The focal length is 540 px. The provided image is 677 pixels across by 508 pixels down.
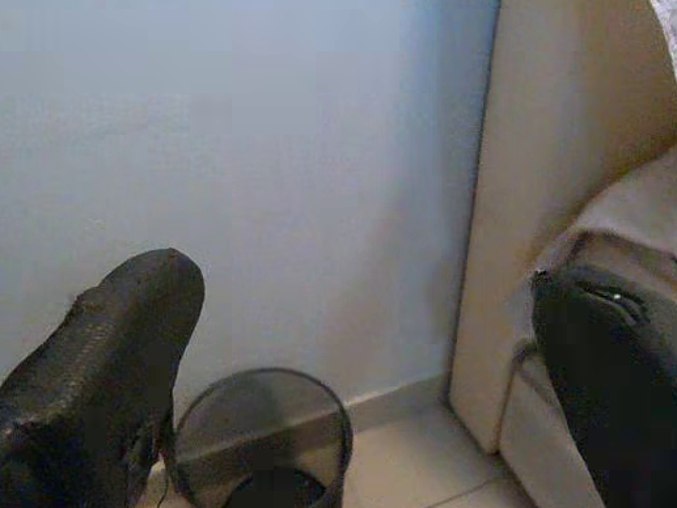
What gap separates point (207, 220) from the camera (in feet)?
2.228

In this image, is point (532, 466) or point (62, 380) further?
point (532, 466)

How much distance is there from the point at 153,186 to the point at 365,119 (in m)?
0.277

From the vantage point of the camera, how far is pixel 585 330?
0.083 meters

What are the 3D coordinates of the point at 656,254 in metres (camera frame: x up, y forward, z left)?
(0.000, 0.548, -0.322)

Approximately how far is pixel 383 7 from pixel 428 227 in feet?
1.083

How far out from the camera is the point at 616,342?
0.253ft

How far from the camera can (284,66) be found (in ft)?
1.984

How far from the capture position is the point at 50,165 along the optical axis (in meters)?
0.580

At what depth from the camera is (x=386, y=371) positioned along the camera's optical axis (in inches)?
36.75

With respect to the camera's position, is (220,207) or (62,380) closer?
(62,380)

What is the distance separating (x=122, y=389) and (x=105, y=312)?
1.1 centimetres

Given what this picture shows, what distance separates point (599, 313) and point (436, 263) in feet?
2.558

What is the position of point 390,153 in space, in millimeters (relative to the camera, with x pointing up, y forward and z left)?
(135, 719, -70)

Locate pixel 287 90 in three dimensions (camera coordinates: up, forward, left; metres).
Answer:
(0.193, 0.623, 0.060)

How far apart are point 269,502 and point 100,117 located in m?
0.652

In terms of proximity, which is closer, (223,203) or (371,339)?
(223,203)

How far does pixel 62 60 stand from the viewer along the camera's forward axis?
0.528 meters

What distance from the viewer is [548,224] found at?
66.2 cm

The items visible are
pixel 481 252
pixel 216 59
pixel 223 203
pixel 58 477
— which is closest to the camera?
pixel 58 477

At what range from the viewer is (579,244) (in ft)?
2.090

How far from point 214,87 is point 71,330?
569 mm

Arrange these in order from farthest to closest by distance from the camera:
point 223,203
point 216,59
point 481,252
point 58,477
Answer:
1. point 481,252
2. point 223,203
3. point 216,59
4. point 58,477
